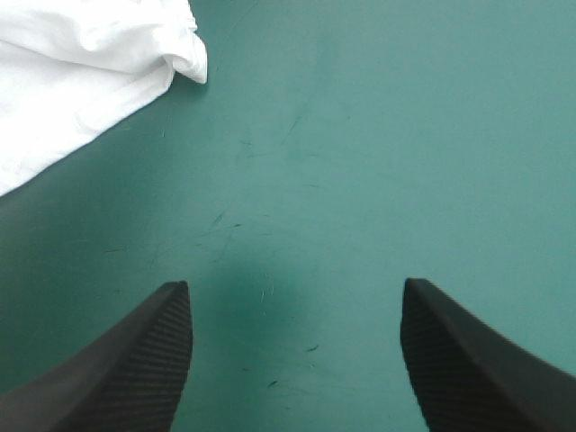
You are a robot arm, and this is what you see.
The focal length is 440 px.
The camera is separated from point (449, 377) by 0.091 m.
The distance of point (449, 377) from point (502, 90) is about 0.288 m.
Between point (515, 16) and point (167, 349), the distance is 0.350 m.
The vector from point (75, 94) to point (328, 42) has a length of 0.172 m.
From the viewpoint of this photo, point (167, 349) is 0.102 m away.
Looking at point (300, 297) and point (515, 16), the one further back is point (515, 16).
The camera's distance to point (75, 94) comes out to 0.282 m.
